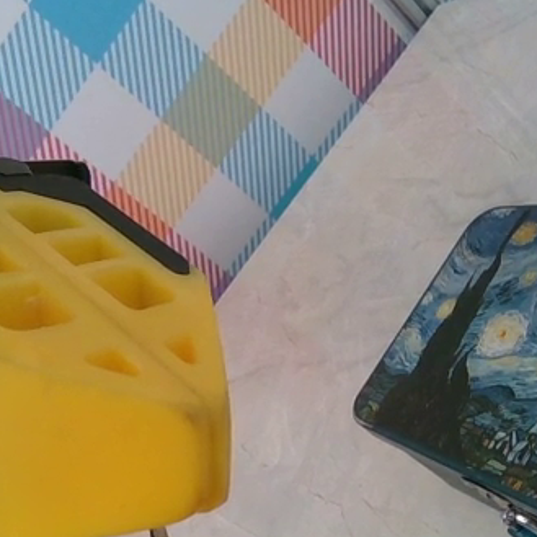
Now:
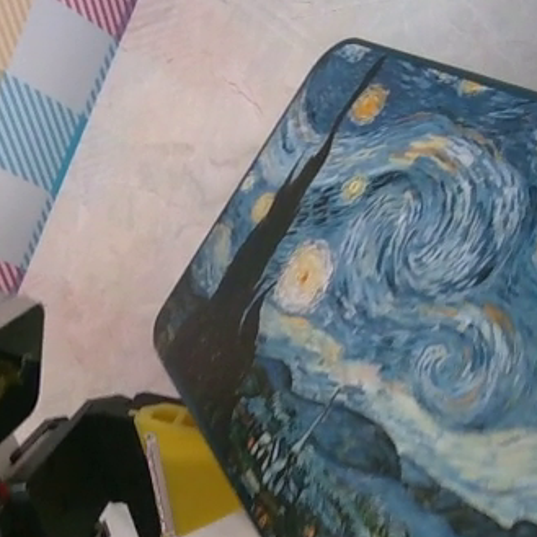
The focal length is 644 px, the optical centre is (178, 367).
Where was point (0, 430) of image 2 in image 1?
moved
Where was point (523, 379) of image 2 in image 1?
out of view
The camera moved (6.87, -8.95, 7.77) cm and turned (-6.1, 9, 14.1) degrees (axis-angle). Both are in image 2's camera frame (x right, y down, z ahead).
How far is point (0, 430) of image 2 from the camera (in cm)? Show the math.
In image 1: it moved, so can't triangulate
Depth ≈ 20.7 cm
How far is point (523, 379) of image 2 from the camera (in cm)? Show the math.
In image 1: out of view, so can't triangulate
Depth ≈ 13.0 cm
